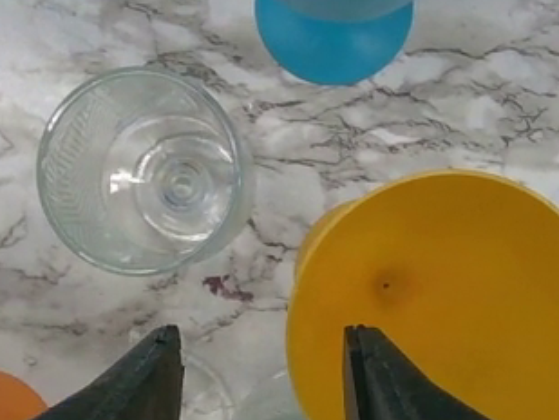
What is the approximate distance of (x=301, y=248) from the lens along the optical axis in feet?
1.123

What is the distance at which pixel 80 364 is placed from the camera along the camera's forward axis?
0.345 metres

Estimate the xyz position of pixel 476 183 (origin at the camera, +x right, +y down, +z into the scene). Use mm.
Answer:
(51, -7, 181)

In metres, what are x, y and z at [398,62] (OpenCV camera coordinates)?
(0.057, -0.070, 0.344)

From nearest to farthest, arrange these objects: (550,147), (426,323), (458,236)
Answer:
(458,236) → (426,323) → (550,147)

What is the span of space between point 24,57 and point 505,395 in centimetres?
27.1

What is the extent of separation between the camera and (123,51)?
34.8cm

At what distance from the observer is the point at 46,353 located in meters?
0.345

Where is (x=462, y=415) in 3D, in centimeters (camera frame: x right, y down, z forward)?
(2.5, 2.8, 9.4)

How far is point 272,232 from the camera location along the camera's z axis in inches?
13.54

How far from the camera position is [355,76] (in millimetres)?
341

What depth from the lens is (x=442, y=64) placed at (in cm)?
34.4

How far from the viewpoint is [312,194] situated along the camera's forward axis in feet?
1.128

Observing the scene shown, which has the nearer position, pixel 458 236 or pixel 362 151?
pixel 458 236

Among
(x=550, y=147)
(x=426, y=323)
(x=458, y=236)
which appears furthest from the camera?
(x=550, y=147)

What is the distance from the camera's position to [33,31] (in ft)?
1.146

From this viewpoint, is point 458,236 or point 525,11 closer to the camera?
point 458,236

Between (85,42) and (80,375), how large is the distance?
0.530 feet

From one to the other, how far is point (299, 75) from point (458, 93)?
77mm

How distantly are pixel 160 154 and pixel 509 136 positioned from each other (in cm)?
16.8

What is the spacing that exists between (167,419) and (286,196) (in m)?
0.222

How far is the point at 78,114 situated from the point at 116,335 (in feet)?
0.453
